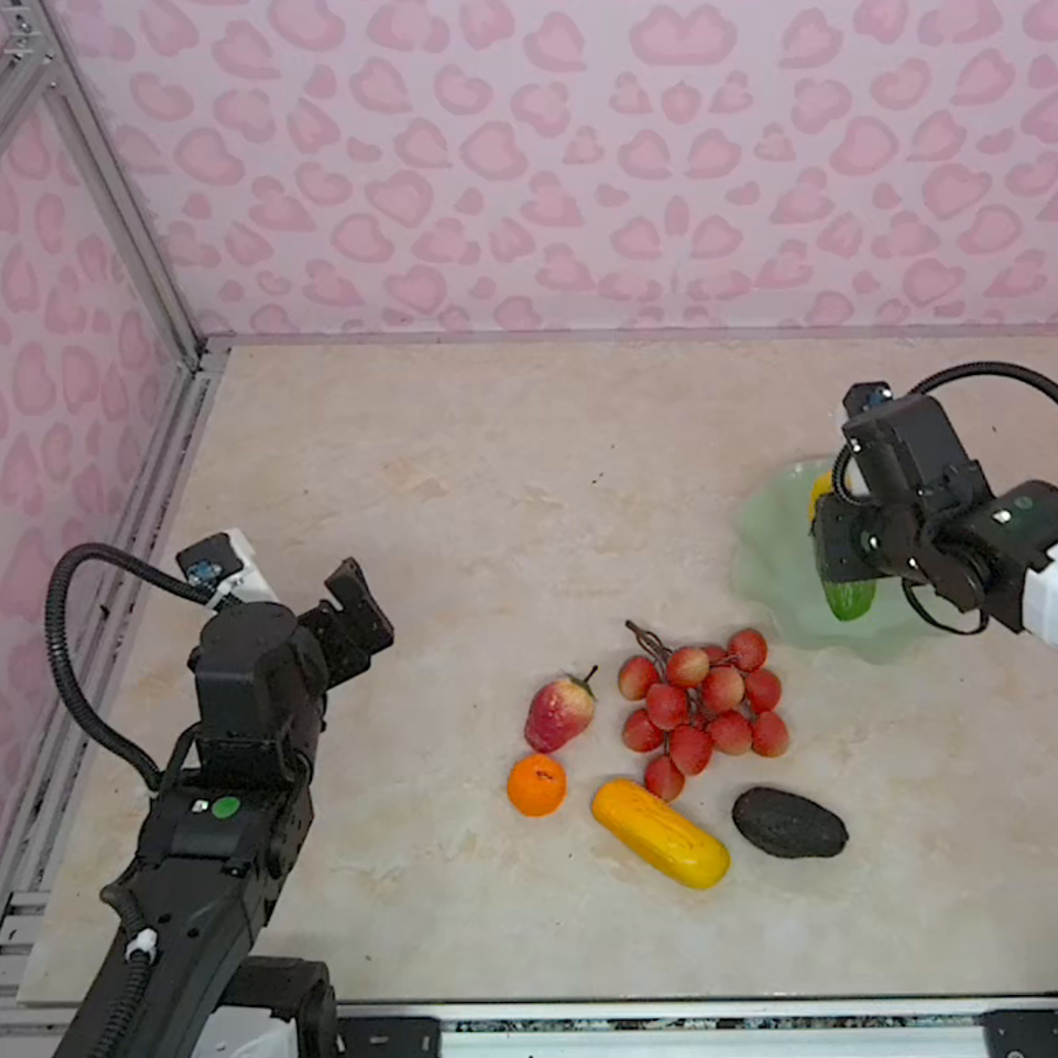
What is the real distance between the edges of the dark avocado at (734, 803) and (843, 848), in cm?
9.3
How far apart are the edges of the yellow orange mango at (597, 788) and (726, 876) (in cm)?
12.5
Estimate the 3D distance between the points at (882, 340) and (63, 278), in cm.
90.0
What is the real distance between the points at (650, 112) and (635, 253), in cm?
18.1
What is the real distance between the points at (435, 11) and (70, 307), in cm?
48.0
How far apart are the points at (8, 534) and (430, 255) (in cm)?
51.1
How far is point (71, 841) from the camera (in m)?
0.871
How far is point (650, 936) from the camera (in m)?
0.811
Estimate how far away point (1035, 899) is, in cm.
82.9
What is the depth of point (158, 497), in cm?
112.4
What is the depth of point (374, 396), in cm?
120.0
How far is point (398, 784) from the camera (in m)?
0.889
